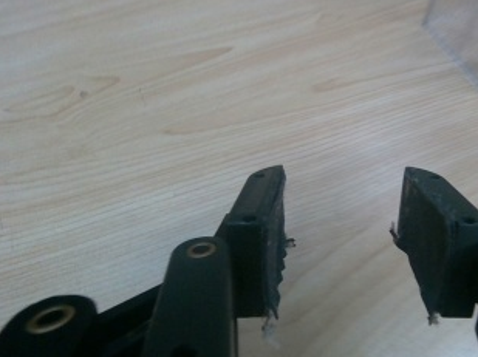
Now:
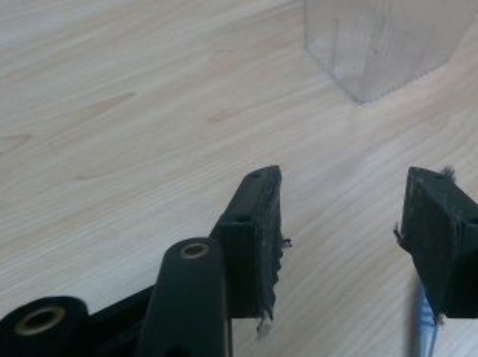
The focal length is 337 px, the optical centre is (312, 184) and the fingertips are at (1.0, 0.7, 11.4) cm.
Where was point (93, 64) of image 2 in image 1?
[190, 12]
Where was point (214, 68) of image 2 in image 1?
[320, 33]
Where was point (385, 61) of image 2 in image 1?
out of view
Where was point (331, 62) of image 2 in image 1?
[455, 44]
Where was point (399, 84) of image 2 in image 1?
out of view
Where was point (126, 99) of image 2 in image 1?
[222, 53]
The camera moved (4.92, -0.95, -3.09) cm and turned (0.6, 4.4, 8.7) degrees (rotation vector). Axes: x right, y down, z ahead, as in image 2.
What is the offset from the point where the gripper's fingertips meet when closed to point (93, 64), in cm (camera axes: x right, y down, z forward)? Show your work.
Same point in image 1: (190, 12)
Lens distortion: small
Corrected for the turn = (190, 12) rotated by (-0.6, -4.4, -8.7) degrees = (135, 34)
Shift in x = 135 - 93 = 42 px
Pixels from centre = 135 - 312 = -177 px
Depth = (focal length · move right - pixels from centre · move ahead) / shift = (337 · 4.92 - (-177) · (-3.09)) / 42 = (1658.04 - 546.93) / 42 = 1111.11 / 42 = 26.5 cm
Right of the camera ≈ -17.5 cm
Down from the camera ≈ -9.5 cm
Offset = (right, down, depth) - fingertips = (-17.5, -9.5, 26.5) - (1.0, 0.7, 11.4) = (-18.5, -10.2, 15.1) cm
Would the fingertips close on that exact spot? no
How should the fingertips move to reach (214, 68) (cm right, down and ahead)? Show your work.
Same point in image 1: (320, 33)
Lens distortion: small
Corrected for the turn = (320, 33) rotated by (-0.6, -4.4, -8.7) degrees = (272, 39)
Shift in x = 272 - 214 = 58 px
Pixels from centre = 272 - 312 = -40 px
Depth = (focal length · move right - pixels from centre · move ahead) / shift = (337 · 4.92 - (-40) · (-3.09)) / 58 = (1658.04 - 123.6) / 58 = 1534.44 / 58 = 26.5 cm
Right of the camera = (x - centre x) · depth / focal length = (214 - 312) · 26.5 / 337 = -7.7 cm
Down from the camera = (y - centre y) · depth / focal length = (68 - 184) · 26.5 / 337 = -9.1 cm
Offset = (right, down, depth) - fingertips = (-7.7, -9.1, 26.5) - (1.0, 0.7, 11.4) = (-8.7, -9.8, 15.1) cm
Would the fingertips close on that exact spot? no
